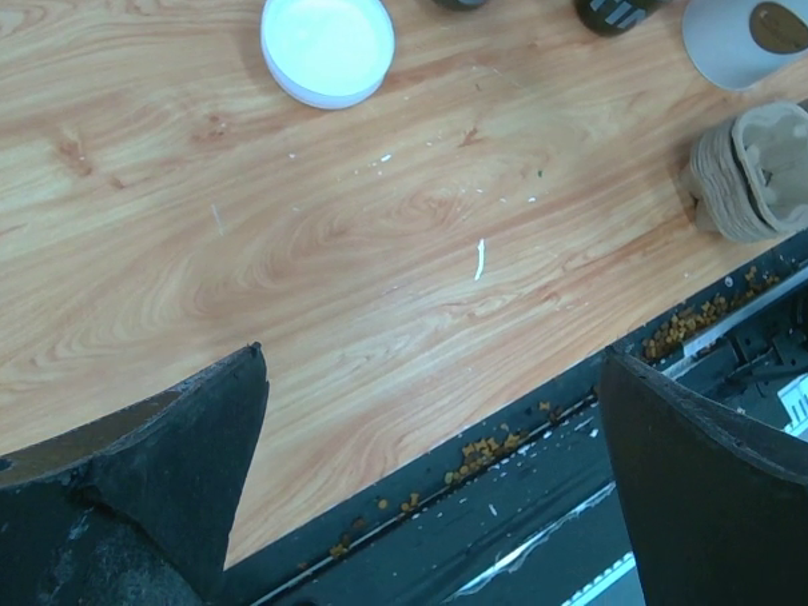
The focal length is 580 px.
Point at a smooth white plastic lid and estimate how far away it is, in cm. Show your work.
Location: (326, 22)
Endpoints: (263, 8), (386, 69)
Size in the image = √((386 − 263)² + (69 − 8)²) = 137 px
Actual size ≈ 9.2 cm
Depth = focal length × actual size ÷ size in the image = 580 × 9.2 ÷ 137 = 38.9 cm
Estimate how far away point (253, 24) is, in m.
0.424
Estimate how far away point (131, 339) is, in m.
0.368
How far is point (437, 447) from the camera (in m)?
0.439
